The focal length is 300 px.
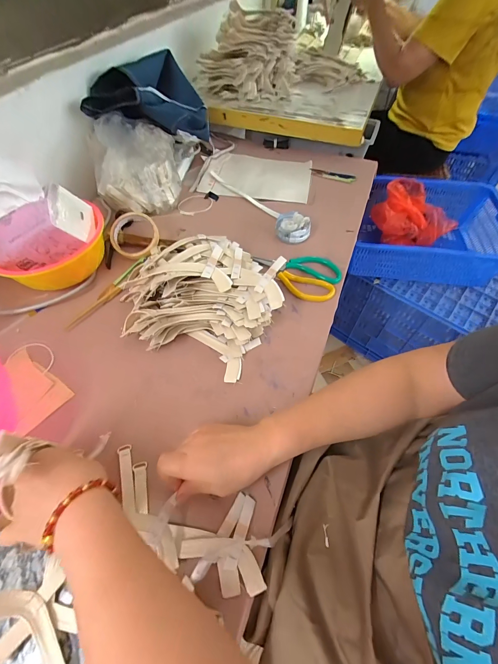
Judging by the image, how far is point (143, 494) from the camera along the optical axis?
346mm

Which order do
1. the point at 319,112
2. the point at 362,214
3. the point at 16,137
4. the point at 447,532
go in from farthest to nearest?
the point at 319,112
the point at 362,214
the point at 16,137
the point at 447,532

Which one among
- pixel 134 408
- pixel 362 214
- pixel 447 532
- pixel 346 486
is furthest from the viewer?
pixel 362 214

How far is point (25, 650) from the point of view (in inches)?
9.91

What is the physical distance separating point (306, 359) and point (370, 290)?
693 millimetres

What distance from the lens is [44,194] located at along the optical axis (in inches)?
17.31

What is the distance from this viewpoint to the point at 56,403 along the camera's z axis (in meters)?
0.413

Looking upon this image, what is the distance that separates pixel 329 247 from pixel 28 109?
1.955 feet

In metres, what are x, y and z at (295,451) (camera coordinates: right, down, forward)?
(0.050, 0.130, 0.322)

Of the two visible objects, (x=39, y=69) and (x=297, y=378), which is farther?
(x=39, y=69)

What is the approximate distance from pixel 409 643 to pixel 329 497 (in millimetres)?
144

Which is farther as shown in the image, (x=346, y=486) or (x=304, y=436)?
(x=346, y=486)

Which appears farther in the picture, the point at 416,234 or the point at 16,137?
the point at 416,234

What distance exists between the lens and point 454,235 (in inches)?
42.58

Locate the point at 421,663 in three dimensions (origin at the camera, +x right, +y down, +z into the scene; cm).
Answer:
(16.1, 30.9, 27.5)

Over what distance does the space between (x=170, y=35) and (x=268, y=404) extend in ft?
3.155

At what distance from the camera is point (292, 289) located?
0.531 metres

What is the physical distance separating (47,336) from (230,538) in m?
0.404

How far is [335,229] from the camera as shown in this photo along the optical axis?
0.639 meters

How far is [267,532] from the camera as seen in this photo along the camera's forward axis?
0.337 meters

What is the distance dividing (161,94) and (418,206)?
2.676 feet

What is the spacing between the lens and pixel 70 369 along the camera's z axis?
17.49 inches

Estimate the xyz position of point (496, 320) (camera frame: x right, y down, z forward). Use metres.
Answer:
(0.753, -0.034, 0.897)
